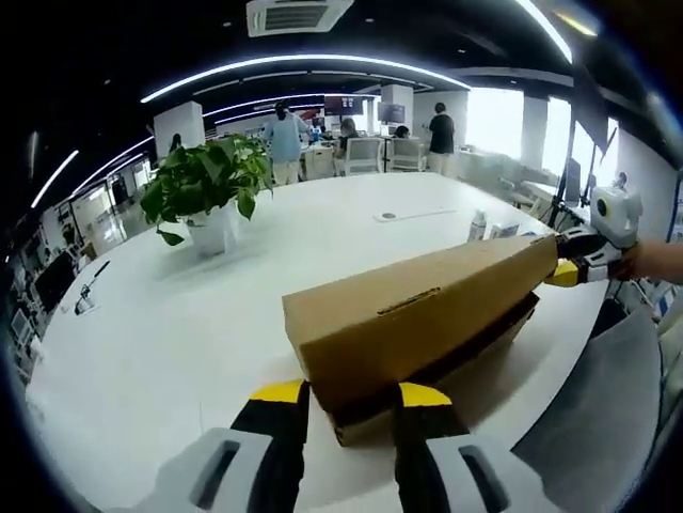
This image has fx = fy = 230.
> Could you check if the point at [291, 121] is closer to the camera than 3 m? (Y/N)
Y.
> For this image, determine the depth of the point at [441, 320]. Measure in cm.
Roughly 11.1 cm.
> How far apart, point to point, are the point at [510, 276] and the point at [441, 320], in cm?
Roughly 8.0 cm.
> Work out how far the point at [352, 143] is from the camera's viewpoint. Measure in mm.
Roughly 2342 mm.
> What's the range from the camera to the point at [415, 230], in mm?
Roughly 566 mm.
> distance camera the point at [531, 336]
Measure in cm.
Roughly 27.7 cm.
